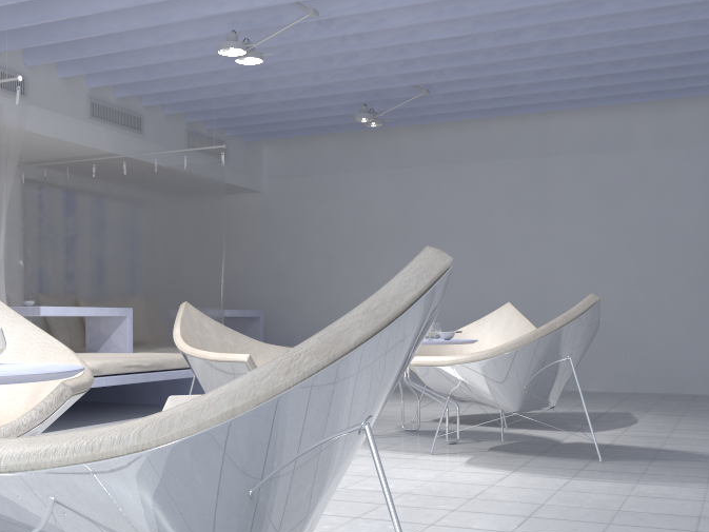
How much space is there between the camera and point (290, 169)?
9730 mm

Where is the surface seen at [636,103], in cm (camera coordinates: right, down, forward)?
(247, -142, 846)

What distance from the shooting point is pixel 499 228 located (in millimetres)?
8860

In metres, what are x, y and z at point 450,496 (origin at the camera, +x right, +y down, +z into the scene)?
(0.35, 0.84, 3.38)

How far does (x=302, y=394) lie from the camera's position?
131 centimetres

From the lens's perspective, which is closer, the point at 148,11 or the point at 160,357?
the point at 148,11

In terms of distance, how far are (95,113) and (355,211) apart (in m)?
3.05

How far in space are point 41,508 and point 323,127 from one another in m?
8.00

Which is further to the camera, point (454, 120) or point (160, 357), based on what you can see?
point (454, 120)

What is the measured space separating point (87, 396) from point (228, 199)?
128 inches

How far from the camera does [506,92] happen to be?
773 centimetres

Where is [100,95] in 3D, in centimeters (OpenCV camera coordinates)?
(-201, -135, 734)

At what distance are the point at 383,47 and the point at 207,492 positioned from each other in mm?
5675

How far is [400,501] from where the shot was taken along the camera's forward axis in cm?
327

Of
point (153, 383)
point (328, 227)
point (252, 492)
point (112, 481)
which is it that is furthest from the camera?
point (328, 227)

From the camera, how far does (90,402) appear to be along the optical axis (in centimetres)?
724

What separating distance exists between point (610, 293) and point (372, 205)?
2.43 m

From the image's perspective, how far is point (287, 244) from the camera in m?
9.70

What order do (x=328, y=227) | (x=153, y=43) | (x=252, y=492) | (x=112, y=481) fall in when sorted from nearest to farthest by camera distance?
(x=112, y=481)
(x=252, y=492)
(x=153, y=43)
(x=328, y=227)

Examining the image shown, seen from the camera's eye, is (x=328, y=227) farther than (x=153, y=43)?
Yes

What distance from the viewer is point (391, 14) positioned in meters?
5.88

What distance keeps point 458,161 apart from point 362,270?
1.41 meters

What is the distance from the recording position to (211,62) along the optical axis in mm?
6766
